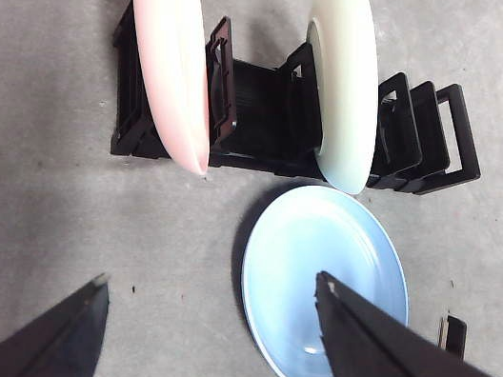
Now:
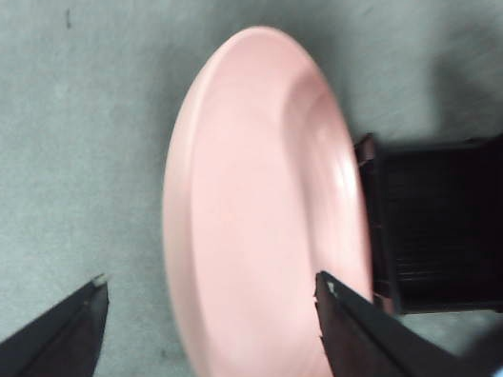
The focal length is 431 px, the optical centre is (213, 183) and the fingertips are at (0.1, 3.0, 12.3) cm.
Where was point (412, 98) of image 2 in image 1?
[238, 39]
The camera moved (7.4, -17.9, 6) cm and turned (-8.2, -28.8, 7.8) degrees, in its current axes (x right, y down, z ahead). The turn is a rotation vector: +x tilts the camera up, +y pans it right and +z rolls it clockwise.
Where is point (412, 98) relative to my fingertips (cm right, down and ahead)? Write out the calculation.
Same point in image 1: (238, 39)
Lens distortion: small
Without the rotation = (238, 39) rotated by (8.2, 28.8, -7.8) degrees = (462, -87)
Shift in y = -87 - 98 = -185 px
Pixels from centre = -87 - 183 = -270 px
Depth = (focal length * move down - pixels from centre * move ahead) / shift = (431 * (-17.9) - (-270) * 6) / (-185) = (-7714.9 - (-1620)) / (-185) = -6094.9 / (-185) = 32.9 cm
Right of the camera: about 15.0 cm
Down from the camera: about -6.4 cm
From the fingertips = (right, down, depth) - fingertips = (15.0, -6.4, 32.9) - (0.1, 3.0, 12.3) = (14.9, -9.4, 20.6) cm
Is that point where the fingertips would close? no
